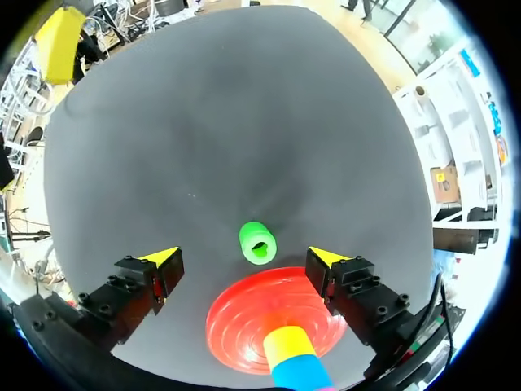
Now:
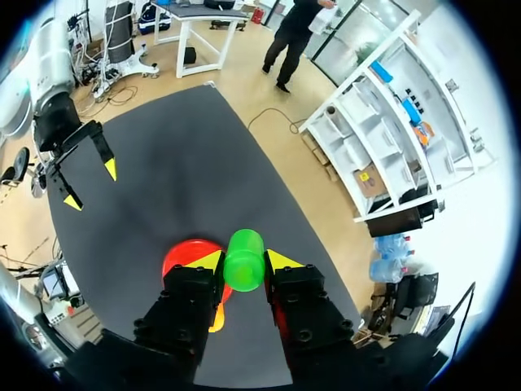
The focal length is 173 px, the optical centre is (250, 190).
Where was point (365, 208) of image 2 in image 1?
[434, 213]
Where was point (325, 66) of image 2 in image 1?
[398, 44]
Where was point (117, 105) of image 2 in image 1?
hidden
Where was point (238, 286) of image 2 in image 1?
moved
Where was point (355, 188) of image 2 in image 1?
[430, 188]
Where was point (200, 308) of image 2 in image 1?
on the gripper
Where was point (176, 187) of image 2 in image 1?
[259, 136]
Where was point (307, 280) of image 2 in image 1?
on the gripper
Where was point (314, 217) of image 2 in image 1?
hidden
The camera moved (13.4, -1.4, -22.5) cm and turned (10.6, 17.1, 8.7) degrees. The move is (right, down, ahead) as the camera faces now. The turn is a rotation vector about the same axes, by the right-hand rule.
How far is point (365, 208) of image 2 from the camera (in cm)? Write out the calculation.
In image 1: (434, 213)
Lens distortion: too large to triangulate
Depth ≈ 137.6 cm
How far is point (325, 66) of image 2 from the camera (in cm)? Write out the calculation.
In image 1: (398, 44)
Lens distortion: too large to triangulate
Depth ≈ 244.8 cm
